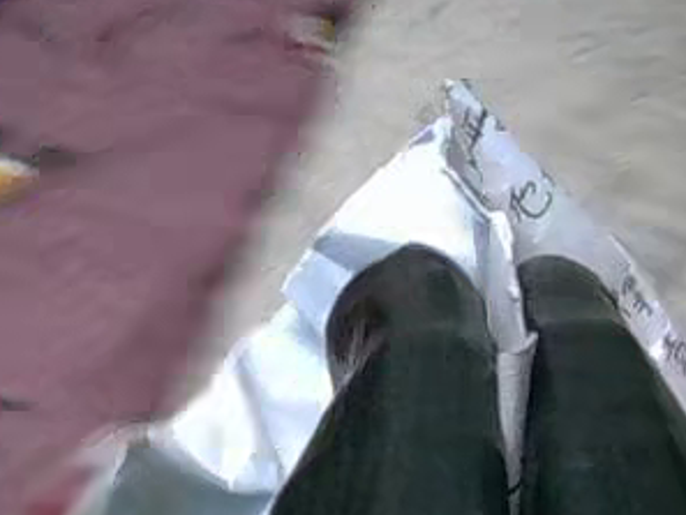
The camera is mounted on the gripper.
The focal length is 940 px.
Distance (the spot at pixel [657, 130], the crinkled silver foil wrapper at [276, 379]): 28 in
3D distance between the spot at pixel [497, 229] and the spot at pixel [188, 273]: 22 in
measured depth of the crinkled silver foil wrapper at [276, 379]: 5 in
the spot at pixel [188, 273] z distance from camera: 26 in
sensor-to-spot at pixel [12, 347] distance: 24 in
